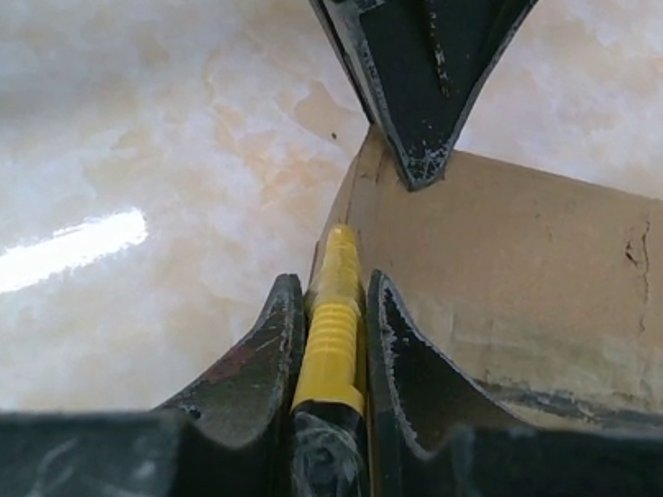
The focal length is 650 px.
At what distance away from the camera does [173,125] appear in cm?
33.2

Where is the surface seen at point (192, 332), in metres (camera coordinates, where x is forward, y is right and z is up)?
(0.297, -0.062, -0.038)

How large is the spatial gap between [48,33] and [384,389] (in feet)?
1.07

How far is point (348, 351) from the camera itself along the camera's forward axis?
101 millimetres

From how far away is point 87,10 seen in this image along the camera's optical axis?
0.35m

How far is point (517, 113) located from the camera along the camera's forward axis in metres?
0.37

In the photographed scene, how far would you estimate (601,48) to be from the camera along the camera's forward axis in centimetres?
40.0

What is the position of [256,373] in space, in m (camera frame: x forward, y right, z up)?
(0.093, -0.010, -0.017)

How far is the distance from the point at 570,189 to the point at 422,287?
71 millimetres

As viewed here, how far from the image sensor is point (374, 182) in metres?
0.22

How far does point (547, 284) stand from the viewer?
0.22 meters

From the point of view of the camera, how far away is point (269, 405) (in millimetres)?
81

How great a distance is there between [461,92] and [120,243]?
0.18 meters

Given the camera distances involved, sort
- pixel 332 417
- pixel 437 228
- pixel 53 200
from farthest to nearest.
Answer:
1. pixel 53 200
2. pixel 437 228
3. pixel 332 417

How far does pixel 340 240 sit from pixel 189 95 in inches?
8.41

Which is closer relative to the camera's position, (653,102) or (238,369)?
(238,369)

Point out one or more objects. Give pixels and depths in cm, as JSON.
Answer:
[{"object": "thin yellow ribbed strip", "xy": [330, 351], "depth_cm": 10.0}]

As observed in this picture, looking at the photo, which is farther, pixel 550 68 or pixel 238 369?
pixel 550 68
